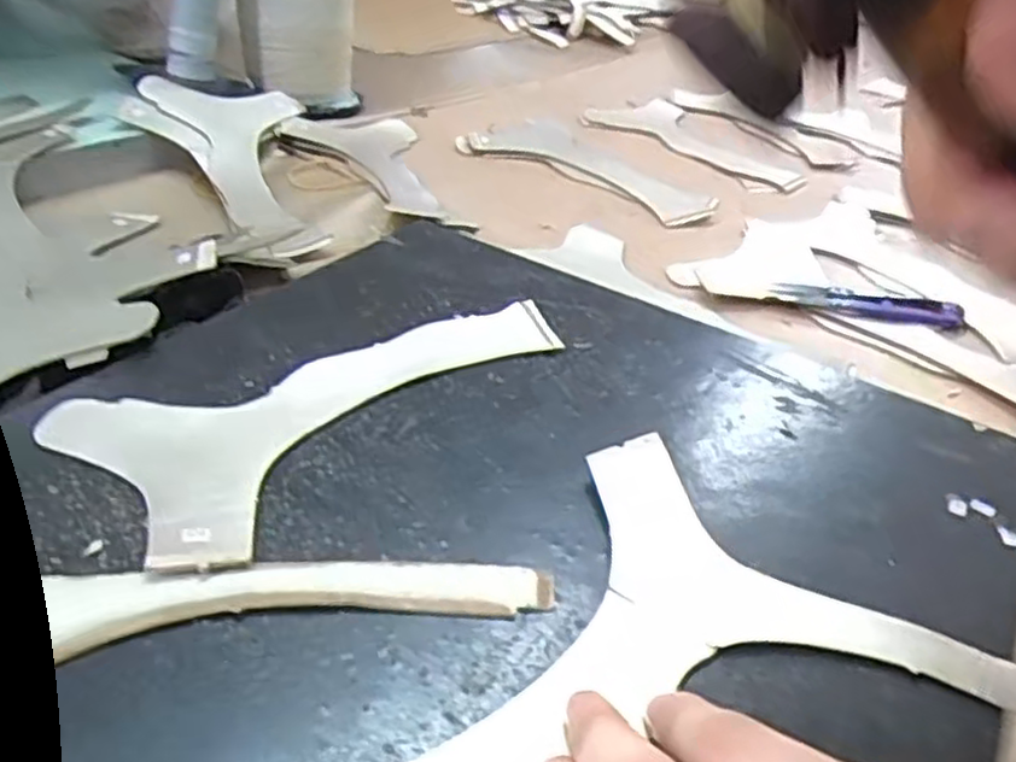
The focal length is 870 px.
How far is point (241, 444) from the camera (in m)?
0.315
